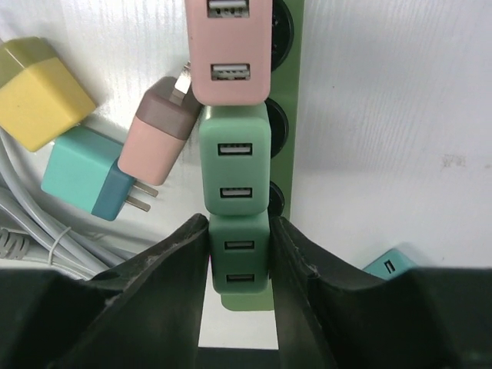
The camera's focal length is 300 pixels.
Q1. How far laterally do the gripper fingers have to travel to be aligned with the green power strip near (284,94) (inches)?
A1. right: 0.9 in

Q2. Is the teal plug near (234,134) less than 2.9 in from where the fingers end? (Y/N)
A2. Y

Q3. Approach-axis distance from fingertips to the green power strip near (284,94), please. I need it in inches.
A3. 1.8 in

